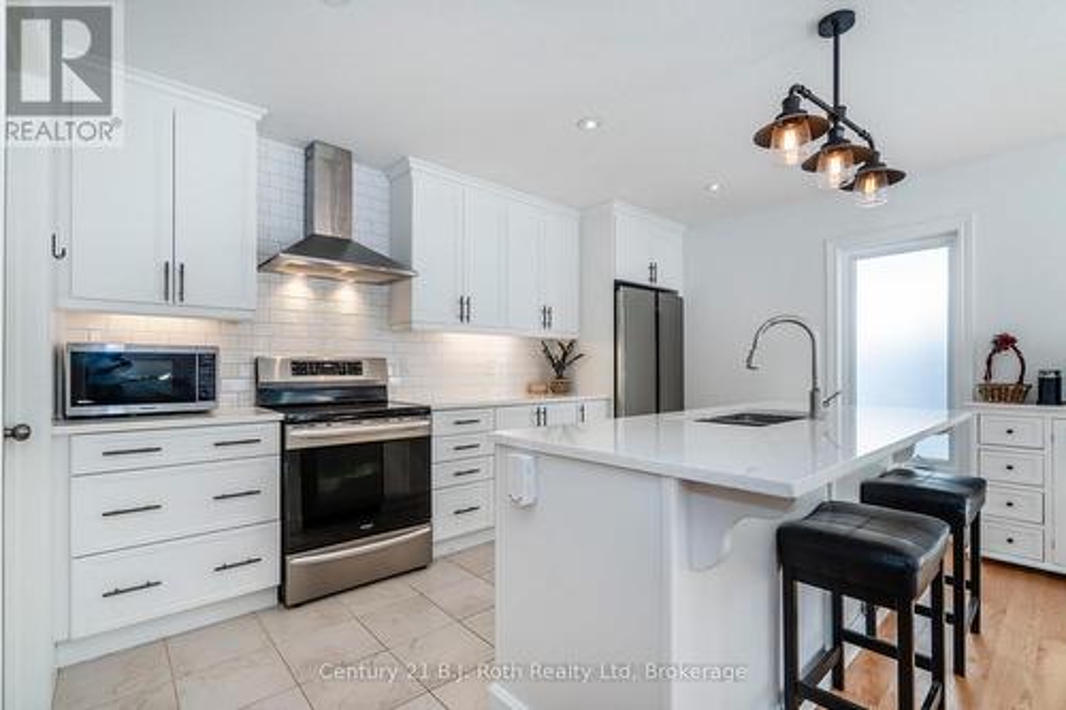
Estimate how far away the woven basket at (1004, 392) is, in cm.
307.8
